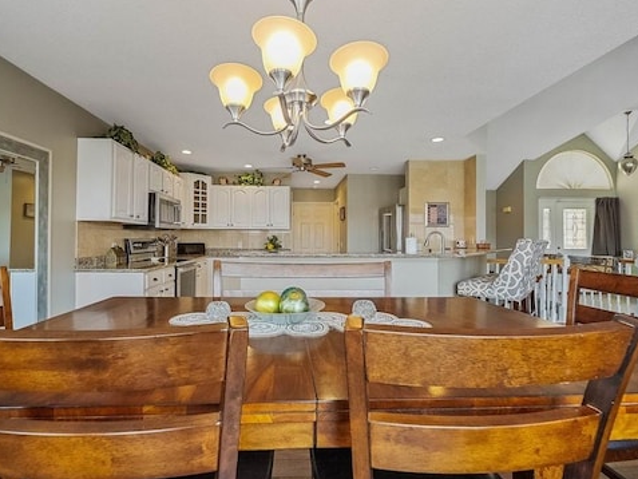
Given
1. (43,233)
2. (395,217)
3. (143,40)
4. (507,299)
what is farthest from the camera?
(395,217)

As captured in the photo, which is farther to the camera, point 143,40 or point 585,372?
point 143,40

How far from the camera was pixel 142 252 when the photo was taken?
4350 mm

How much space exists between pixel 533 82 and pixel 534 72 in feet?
0.57

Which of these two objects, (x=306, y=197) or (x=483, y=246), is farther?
(x=306, y=197)

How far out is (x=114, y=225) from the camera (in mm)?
4001

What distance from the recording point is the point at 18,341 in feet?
1.47

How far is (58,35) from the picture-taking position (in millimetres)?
2017

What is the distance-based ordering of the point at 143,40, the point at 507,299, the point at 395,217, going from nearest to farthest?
the point at 143,40
the point at 507,299
the point at 395,217

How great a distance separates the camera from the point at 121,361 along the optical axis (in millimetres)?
472

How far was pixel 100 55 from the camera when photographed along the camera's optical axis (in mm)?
2260

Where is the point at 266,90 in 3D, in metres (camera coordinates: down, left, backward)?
(-1.21, 0.43, -2.90)

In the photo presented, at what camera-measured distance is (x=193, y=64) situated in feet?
7.96

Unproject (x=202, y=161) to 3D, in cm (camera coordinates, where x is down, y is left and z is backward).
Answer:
(-123, 183, -556)

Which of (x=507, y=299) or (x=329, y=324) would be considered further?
(x=507, y=299)

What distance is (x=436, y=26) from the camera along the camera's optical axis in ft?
6.68

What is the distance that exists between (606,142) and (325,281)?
8.49 m

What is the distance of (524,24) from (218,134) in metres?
3.11

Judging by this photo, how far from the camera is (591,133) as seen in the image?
8.15 m

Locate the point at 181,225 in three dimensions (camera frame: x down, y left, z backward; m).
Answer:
(-0.22, 2.10, -5.39)

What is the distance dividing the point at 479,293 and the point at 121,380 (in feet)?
11.9

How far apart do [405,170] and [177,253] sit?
13.5 ft

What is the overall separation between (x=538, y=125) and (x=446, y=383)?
7.00 meters
